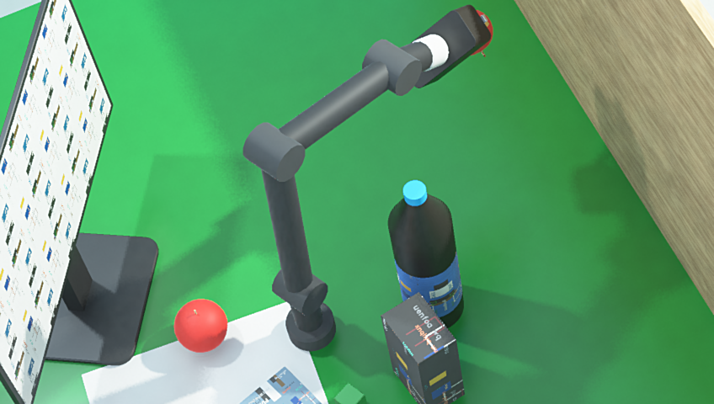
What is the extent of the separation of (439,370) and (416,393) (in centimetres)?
8.3

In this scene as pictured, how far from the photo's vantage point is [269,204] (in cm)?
232.9

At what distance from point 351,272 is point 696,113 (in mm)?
633

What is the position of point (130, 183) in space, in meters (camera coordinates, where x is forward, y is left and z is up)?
(2.802, 0.356, 0.028)

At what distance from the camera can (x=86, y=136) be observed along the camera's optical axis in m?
2.605

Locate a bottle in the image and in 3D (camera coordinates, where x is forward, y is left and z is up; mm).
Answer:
[427,252], at (2408, -95, -68)

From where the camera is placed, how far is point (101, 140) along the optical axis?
8.772ft

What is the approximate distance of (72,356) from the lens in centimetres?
263.3

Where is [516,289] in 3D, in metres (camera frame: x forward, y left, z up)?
(2.616, -0.234, -0.128)

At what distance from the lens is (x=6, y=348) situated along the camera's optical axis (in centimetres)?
234.2

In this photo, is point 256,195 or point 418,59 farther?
point 256,195

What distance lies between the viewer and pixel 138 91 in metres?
2.901

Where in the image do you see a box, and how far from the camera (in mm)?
(423, 352), 2392 mm

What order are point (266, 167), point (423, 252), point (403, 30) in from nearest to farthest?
point (266, 167)
point (423, 252)
point (403, 30)

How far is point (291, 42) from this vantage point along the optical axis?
291.8cm

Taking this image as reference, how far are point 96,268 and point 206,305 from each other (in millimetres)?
224

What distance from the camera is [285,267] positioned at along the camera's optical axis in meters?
2.439

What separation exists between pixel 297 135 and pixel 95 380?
59.1 centimetres

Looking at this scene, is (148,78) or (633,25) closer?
(633,25)
